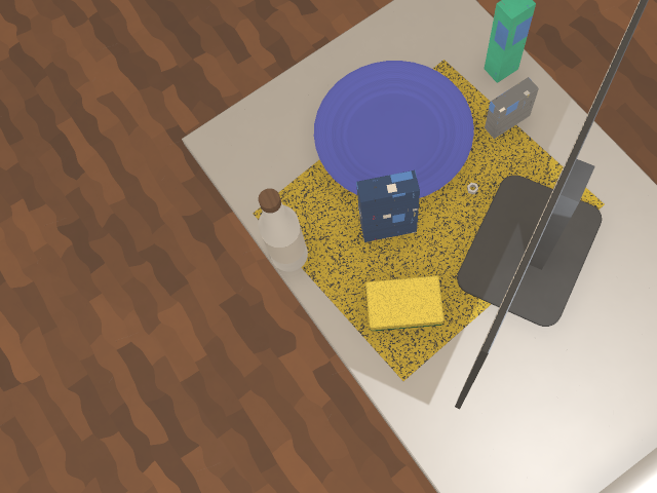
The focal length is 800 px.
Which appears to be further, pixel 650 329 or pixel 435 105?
pixel 435 105

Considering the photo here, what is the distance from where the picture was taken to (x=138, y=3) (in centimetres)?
238.2

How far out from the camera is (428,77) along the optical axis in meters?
1.380

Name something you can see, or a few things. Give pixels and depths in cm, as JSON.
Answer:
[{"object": "box", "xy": [510, 108], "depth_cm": 127.6}, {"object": "plate", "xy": [393, 125], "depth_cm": 136.9}, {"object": "sponge", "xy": [404, 303], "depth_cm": 123.8}, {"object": "monitor", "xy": [516, 229], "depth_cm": 128.2}]

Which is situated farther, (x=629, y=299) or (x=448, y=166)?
(x=448, y=166)

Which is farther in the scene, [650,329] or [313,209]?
[313,209]

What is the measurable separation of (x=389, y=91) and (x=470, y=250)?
1.054 ft

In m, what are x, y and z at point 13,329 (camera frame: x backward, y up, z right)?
(-2.059, -0.215, -0.818)

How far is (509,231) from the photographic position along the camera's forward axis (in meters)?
1.281

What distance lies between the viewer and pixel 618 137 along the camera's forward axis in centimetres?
211.3

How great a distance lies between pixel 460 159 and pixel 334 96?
24.6cm

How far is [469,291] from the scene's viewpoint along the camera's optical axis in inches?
49.32

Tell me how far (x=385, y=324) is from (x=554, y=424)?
0.290 meters

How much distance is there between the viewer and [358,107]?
138.6cm

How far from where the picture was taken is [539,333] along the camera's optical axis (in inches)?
48.58

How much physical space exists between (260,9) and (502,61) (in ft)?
3.913

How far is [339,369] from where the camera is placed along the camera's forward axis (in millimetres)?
1958

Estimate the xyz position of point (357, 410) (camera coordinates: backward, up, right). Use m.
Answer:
(-1.921, -0.394, 0.071)
